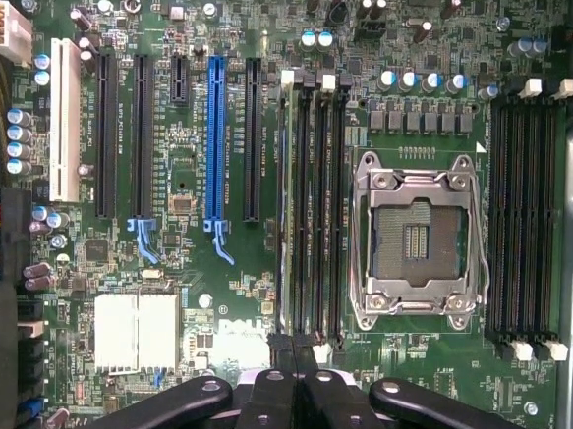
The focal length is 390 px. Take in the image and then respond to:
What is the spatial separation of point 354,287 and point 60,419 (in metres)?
0.184

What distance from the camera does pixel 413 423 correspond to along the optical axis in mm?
94

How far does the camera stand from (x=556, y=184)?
0.235 metres

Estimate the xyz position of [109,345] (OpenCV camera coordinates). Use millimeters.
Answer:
(-96, 71, 205)

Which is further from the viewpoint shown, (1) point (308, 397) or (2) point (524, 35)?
(2) point (524, 35)

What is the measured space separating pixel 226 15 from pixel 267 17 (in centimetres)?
2.4

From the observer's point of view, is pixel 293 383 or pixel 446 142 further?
pixel 446 142

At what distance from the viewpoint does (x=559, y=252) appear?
0.771ft

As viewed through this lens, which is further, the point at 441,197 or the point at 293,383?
the point at 441,197

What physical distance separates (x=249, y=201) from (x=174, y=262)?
55 mm

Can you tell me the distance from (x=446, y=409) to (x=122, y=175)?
0.194 metres

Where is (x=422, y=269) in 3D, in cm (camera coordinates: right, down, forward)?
(7.8, 3.2, 22.5)

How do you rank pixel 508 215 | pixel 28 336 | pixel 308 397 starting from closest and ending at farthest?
pixel 308 397, pixel 28 336, pixel 508 215

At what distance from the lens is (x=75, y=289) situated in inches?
8.31

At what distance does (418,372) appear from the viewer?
227 millimetres

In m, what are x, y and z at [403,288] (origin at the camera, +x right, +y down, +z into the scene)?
(0.067, 0.042, 0.221)

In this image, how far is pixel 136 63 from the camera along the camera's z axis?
209 mm

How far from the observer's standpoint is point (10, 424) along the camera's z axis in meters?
0.183

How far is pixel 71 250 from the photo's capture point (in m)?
0.214

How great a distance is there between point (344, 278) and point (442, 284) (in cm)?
5.6

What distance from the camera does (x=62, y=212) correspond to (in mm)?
213

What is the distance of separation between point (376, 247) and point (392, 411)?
134 mm

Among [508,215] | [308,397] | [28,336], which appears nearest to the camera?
[308,397]
